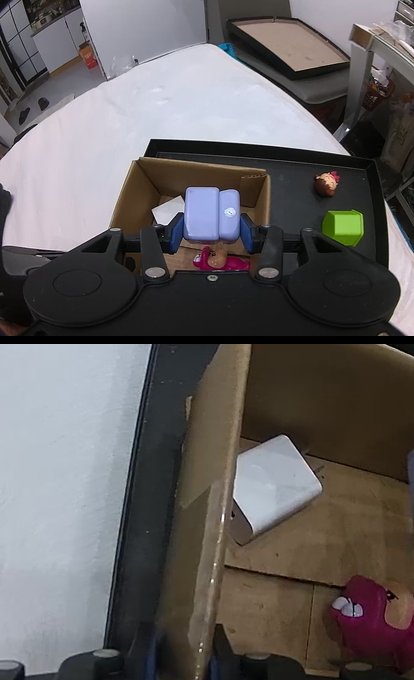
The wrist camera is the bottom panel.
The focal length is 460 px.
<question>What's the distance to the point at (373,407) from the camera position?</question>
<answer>The z-distance from the camera to the point at (373,407) is 18.5 cm.</answer>
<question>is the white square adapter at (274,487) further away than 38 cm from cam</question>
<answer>no</answer>
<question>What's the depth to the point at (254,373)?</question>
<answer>Relative to the camera, the point at (254,373) sits at a depth of 17.7 cm.</answer>
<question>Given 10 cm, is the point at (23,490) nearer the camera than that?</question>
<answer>no</answer>
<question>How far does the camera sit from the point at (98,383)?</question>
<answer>The point at (98,383) appears at a camera distance of 23.0 cm.</answer>
